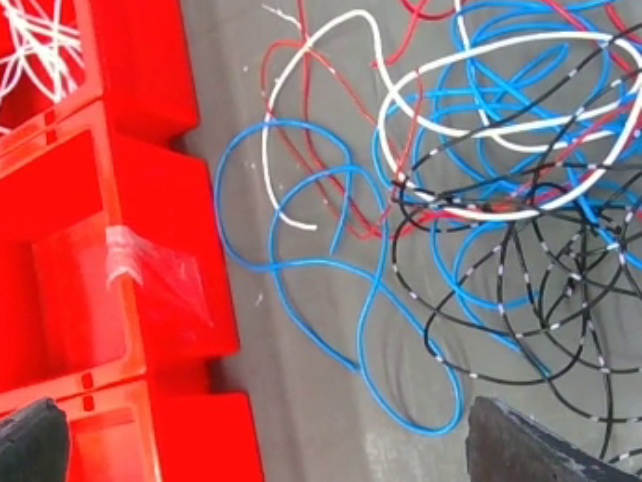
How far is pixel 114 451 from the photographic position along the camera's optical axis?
390 millimetres

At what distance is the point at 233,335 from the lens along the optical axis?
35.3 cm

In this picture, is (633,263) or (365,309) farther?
(365,309)

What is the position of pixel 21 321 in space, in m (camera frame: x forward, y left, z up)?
(0.419, 0.177, -0.047)

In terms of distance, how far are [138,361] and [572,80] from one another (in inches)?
7.89

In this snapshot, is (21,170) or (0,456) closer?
(0,456)

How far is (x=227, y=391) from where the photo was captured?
1.173 feet

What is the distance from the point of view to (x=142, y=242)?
0.30 metres

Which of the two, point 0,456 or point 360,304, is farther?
point 360,304

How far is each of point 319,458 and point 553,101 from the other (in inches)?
7.12

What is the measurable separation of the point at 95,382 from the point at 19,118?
0.763ft

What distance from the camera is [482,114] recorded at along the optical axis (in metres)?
0.30

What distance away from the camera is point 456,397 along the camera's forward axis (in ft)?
0.97

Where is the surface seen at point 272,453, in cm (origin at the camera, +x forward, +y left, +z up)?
(34.0, 2.3, -10.1)

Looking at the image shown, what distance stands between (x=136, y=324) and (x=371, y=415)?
10.9 centimetres

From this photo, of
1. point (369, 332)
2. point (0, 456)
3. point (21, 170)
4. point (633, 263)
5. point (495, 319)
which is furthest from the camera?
point (21, 170)

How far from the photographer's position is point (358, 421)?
319mm

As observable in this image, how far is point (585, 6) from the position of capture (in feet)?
0.94

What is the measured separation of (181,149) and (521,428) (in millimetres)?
300

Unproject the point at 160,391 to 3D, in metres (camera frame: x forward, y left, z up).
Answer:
(0.293, 0.066, -0.062)

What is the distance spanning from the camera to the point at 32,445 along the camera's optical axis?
0.396 feet

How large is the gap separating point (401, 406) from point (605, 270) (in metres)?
0.10

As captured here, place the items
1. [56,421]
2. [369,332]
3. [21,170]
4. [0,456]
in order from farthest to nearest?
[21,170] > [369,332] > [56,421] > [0,456]
